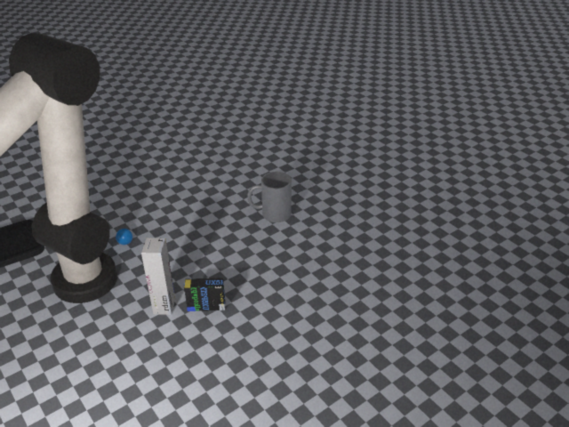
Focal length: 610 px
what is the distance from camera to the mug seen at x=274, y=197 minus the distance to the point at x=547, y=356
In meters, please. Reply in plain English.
0.28 m behind.
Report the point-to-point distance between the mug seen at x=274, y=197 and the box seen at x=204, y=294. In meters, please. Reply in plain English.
I'd say 0.33 m.
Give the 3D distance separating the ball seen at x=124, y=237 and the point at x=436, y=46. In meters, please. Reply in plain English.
approx 1.54 m
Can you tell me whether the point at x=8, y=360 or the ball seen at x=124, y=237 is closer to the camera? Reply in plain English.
The point at x=8, y=360 sits closer.
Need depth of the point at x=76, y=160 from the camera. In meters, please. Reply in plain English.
Approximately 1.19 m.
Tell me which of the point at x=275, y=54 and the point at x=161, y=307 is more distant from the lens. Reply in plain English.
The point at x=275, y=54 is the more distant one.
